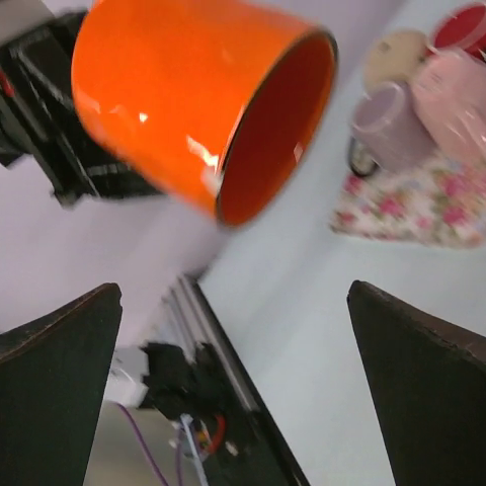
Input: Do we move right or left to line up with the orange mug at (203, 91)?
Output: Left
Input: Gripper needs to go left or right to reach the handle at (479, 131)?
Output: Right
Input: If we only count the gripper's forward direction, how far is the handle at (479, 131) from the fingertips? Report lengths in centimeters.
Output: 26.4 cm
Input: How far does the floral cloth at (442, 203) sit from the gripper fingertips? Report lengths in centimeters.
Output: 40.8 cm
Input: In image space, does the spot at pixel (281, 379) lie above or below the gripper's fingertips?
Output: Below
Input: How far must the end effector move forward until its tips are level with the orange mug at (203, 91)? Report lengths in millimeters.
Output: 62 mm
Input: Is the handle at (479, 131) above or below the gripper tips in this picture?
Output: Above
